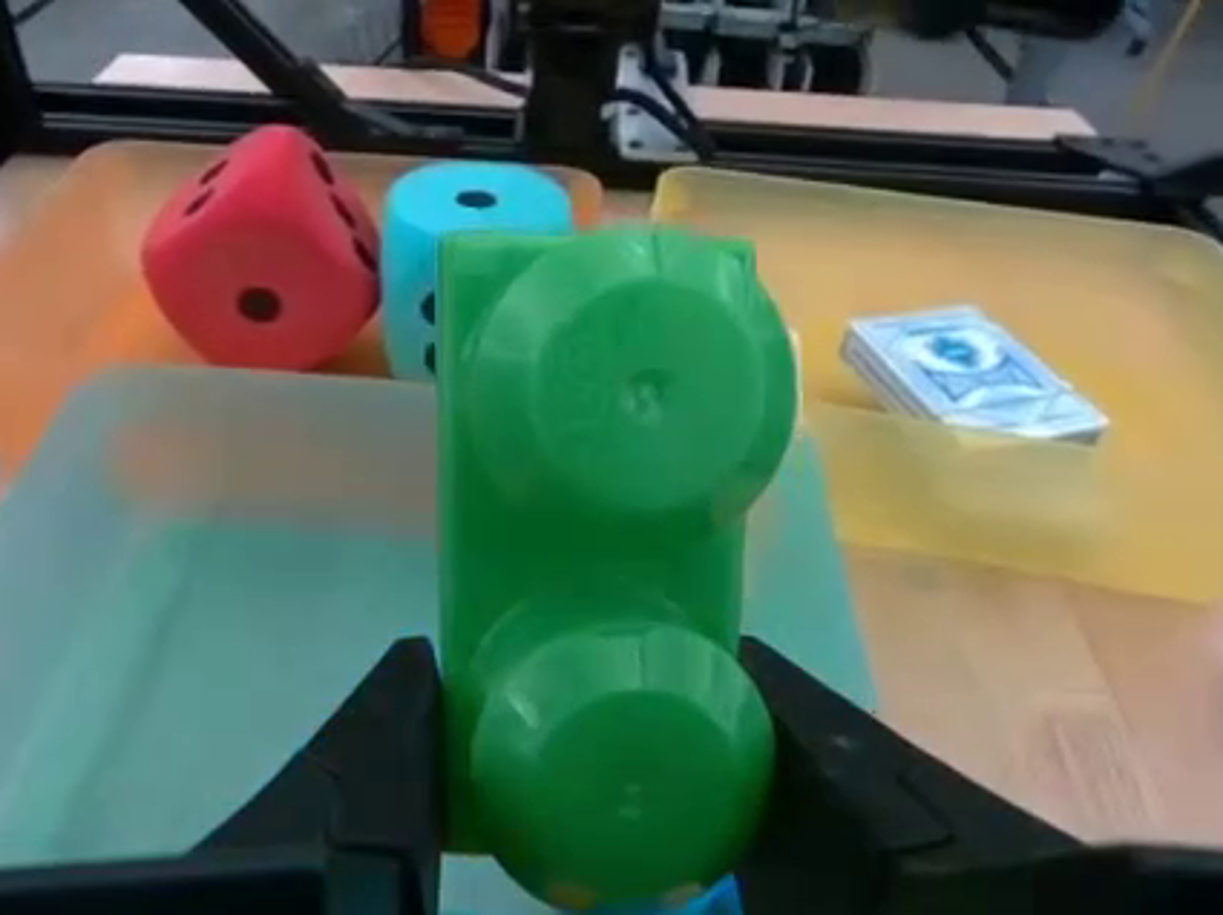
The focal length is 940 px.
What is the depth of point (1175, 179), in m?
0.550
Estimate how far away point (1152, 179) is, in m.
0.554
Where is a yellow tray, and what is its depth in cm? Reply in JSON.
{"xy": [1057, 493], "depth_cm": 33.0}
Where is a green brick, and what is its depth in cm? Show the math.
Pixel: (611, 519)
Edges: (618, 231), (618, 910)
Span in the image = 910 - 231 = 679 px
Physical span: about 5.7 cm
Depth = focal length * physical span / span in the image = 940 * 5.7 / 679 = 7.9 cm
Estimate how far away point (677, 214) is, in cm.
46.8
